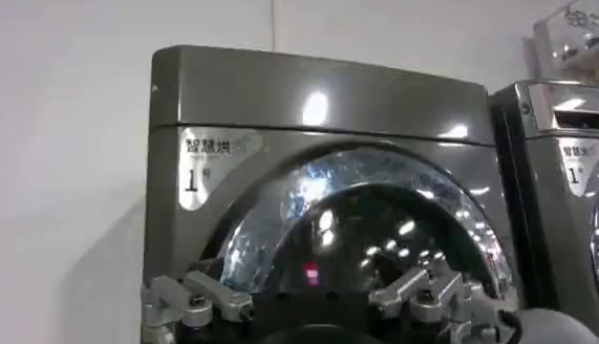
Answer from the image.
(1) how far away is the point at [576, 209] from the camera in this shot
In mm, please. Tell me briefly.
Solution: Somewhere near 736 mm.
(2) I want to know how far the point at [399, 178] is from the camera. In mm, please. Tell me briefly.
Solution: Estimated at 572 mm.
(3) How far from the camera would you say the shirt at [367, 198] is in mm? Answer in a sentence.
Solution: I can't see the shirt here.
